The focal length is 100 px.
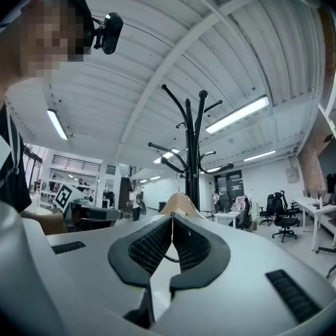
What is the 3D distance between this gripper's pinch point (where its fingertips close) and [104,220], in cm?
18.1

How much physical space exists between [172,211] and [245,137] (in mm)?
3341

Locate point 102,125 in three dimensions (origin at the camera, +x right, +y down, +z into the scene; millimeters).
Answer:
(-1694, -1103, 2178)

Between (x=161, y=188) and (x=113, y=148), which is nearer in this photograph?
(x=113, y=148)

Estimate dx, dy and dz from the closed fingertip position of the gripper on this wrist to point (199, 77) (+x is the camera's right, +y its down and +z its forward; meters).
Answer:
(0.462, -1.411, 1.022)

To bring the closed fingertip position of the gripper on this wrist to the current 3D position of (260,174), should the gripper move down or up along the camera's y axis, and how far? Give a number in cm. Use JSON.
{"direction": "down", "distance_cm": 29.1}

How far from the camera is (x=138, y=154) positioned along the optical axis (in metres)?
3.940

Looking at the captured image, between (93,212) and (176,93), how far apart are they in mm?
1882

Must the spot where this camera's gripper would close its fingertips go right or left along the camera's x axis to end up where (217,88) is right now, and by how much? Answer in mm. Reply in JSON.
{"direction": "right", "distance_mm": 815}

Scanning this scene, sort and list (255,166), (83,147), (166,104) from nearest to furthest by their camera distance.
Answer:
(166,104)
(83,147)
(255,166)

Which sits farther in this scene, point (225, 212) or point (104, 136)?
point (104, 136)

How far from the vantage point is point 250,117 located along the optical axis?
165.9 centimetres

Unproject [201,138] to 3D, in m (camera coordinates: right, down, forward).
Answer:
(0.989, -0.858, 2.738)

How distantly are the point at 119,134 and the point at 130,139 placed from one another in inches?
14.61

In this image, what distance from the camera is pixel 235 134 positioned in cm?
239.2

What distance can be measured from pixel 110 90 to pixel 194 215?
212.1cm

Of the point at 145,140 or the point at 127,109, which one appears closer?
the point at 127,109

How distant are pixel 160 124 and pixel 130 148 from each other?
169.8 centimetres

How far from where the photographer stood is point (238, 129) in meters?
1.936

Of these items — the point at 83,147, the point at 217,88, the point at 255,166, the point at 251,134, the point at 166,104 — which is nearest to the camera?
the point at 217,88

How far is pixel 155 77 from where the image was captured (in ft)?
3.291

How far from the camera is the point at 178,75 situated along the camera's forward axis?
113.5 centimetres

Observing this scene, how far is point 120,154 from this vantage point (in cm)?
390.8

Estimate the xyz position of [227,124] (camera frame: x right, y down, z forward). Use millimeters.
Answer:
(1074, -793, 1536)

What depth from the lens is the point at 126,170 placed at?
4.452m

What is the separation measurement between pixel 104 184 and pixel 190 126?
4.059 m

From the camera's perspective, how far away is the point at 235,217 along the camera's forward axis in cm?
197.2
